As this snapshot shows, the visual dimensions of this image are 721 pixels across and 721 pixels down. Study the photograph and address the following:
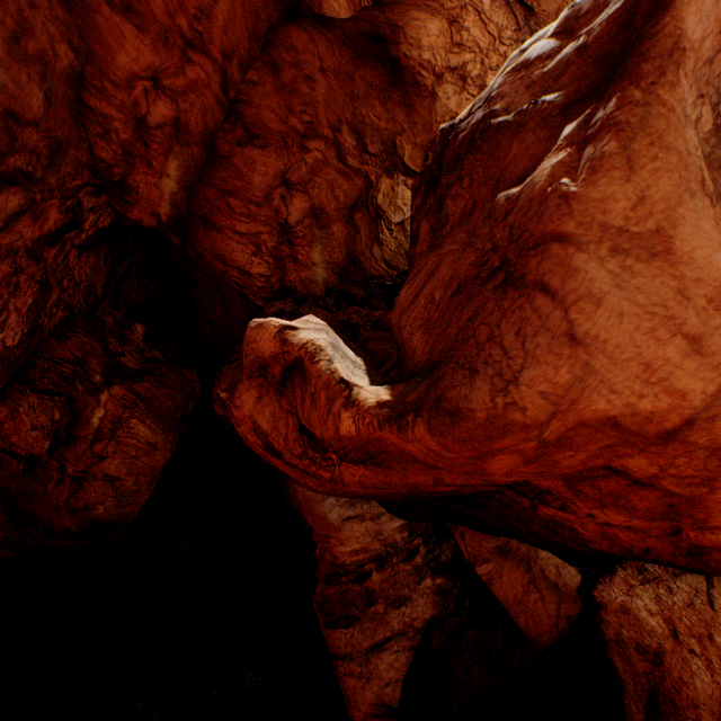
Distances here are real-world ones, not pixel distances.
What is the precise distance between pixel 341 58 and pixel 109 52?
6908mm

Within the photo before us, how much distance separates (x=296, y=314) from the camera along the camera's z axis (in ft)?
32.1

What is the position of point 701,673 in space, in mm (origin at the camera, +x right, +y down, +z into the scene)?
(5749, 5274, 6082)

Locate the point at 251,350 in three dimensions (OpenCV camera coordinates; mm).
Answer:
(-1888, -166, 6262)

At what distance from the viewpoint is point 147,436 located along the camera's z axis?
13.2m

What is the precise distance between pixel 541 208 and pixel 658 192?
3.44ft

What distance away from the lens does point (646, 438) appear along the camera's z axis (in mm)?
4062

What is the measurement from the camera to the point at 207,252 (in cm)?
1380

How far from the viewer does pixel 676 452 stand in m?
4.11

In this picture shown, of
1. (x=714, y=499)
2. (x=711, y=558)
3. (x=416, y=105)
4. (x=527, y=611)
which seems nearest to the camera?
(x=714, y=499)

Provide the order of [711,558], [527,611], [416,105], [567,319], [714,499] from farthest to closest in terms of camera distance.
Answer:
1. [416,105]
2. [527,611]
3. [711,558]
4. [714,499]
5. [567,319]

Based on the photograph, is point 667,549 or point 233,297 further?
point 233,297

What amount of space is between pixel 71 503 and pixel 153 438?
298 centimetres

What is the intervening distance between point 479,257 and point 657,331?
6.63 feet

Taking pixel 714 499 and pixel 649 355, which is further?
pixel 714 499

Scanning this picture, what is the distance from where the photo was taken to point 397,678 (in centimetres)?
1001

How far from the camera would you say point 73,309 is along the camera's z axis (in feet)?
43.0

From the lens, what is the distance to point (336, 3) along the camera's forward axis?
472 inches

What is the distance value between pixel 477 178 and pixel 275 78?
9.93 meters

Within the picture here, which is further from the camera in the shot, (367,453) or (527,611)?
(527,611)

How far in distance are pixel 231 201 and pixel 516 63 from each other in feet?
31.8

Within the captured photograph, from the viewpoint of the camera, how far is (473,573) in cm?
1354

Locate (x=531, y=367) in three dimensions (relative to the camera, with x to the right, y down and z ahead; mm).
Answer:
(1647, 71, 3479)
